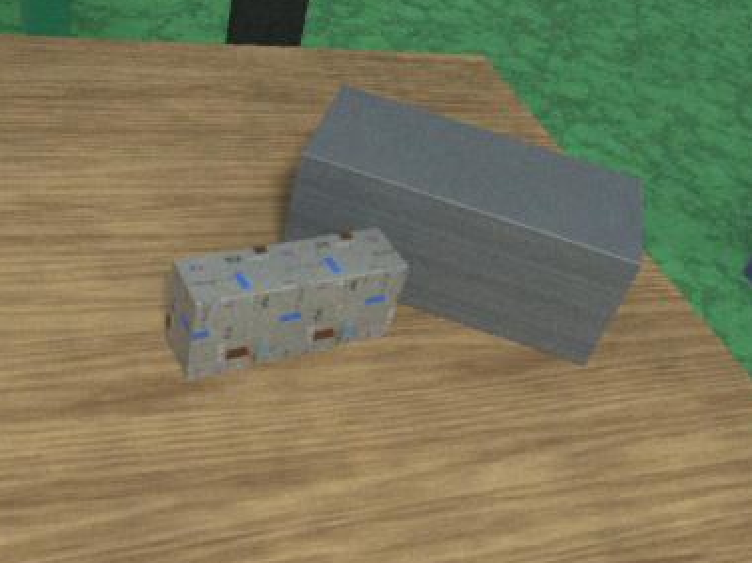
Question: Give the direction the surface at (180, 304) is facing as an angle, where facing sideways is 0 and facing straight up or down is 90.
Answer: 0°

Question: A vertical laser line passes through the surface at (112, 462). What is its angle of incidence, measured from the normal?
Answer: 0°

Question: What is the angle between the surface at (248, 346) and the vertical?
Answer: 0°

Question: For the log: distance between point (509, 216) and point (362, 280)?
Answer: 8.8 cm

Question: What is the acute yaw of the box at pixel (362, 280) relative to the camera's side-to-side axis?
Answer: 30°

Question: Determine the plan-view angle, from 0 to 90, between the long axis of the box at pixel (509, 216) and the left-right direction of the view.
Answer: 13°

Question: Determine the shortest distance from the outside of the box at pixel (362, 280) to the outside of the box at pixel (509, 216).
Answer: 0.6 cm

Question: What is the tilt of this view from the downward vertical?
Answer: 51°

